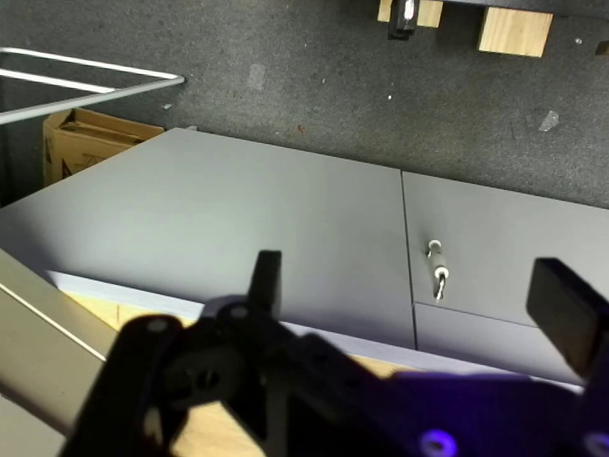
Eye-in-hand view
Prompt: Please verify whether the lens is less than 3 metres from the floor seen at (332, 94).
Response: yep

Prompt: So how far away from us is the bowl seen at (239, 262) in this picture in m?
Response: I don't see any bowl in this image.

